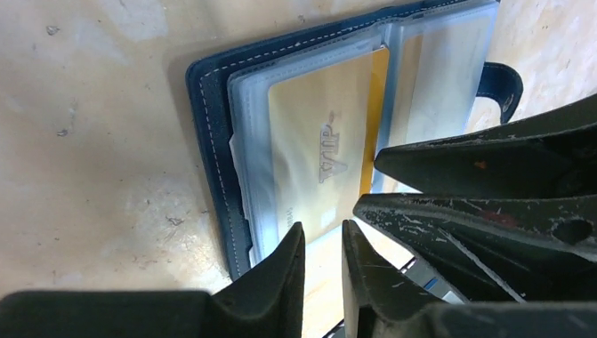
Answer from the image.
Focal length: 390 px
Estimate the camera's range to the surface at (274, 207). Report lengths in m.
0.152 meters.
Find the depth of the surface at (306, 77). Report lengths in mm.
128 millimeters.
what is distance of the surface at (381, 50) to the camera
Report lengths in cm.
14.2 centimeters.
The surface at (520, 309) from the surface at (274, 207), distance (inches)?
4.9 inches.
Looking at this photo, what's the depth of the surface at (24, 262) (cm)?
11.7 centimeters.
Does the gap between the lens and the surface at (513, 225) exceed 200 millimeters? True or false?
False.
